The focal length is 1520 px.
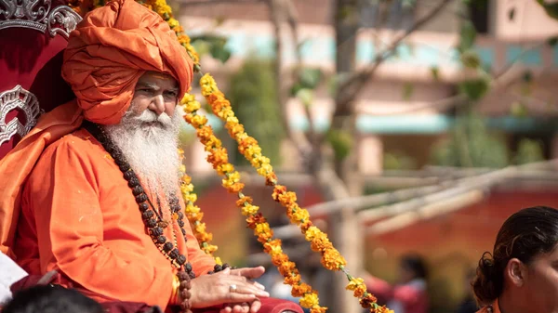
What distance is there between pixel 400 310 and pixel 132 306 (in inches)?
478

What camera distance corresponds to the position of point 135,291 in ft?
17.6

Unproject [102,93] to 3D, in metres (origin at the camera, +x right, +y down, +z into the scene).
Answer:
(-0.65, -0.23, 5.65)

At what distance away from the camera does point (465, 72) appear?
15894 mm

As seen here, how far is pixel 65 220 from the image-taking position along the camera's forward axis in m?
5.31

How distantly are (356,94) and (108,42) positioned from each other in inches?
311

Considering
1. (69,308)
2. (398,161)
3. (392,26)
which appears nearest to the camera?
(69,308)

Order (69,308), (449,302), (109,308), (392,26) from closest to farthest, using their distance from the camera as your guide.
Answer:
(69,308) < (109,308) < (392,26) < (449,302)

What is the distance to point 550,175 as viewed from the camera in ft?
69.8

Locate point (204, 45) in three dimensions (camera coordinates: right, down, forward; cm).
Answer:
(-61, -91, 1246)

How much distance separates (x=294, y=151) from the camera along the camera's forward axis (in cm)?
3121

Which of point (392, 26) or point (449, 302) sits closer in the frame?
point (392, 26)

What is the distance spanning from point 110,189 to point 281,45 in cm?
812

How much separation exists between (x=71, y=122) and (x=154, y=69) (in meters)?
0.42

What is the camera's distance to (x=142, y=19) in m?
5.83

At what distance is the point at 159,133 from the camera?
19.8 ft

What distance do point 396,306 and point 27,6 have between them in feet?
37.2

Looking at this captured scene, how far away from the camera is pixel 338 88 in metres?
13.7

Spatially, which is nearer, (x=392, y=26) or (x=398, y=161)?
(x=392, y=26)

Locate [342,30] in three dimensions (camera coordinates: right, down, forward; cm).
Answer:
(58, -116, 1394)

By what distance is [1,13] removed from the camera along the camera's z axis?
238 inches

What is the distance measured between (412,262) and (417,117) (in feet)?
49.4
